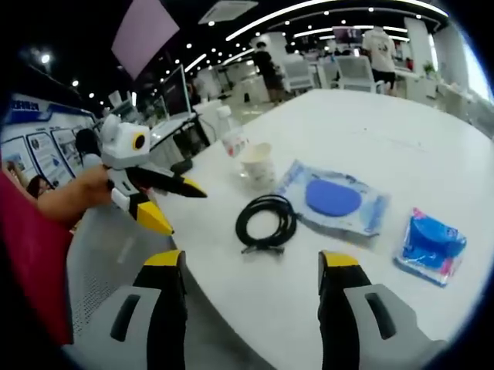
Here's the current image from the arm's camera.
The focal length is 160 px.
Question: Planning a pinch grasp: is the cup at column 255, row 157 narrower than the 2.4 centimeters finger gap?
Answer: No.

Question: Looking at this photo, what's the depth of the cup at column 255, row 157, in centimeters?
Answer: 32.0 centimeters.

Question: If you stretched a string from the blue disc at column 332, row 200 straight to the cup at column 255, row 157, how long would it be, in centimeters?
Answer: 16.6 centimeters.

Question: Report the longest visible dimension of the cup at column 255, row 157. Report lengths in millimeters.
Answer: 93 millimeters.

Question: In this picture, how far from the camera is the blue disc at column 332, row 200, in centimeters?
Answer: 25.4 centimeters.

